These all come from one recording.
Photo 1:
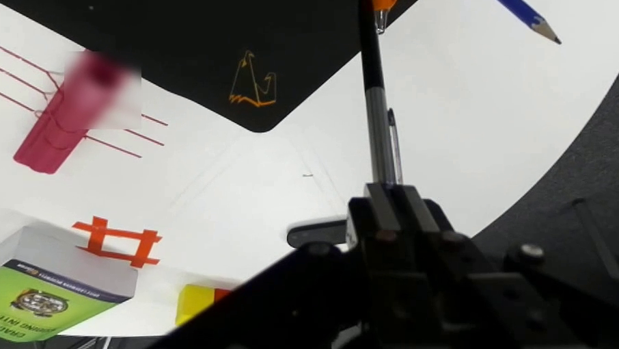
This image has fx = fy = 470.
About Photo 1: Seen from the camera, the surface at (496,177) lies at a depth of 0.57 metres.
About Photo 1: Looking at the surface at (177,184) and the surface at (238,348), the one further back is the surface at (177,184).
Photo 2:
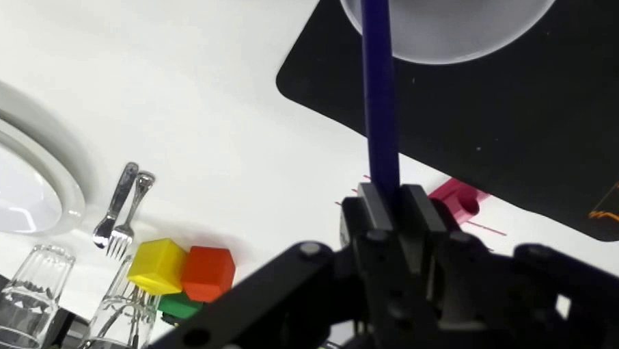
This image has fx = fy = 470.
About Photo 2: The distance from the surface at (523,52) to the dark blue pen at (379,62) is 0.19 metres.
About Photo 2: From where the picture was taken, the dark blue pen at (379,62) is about 0.17 metres away.
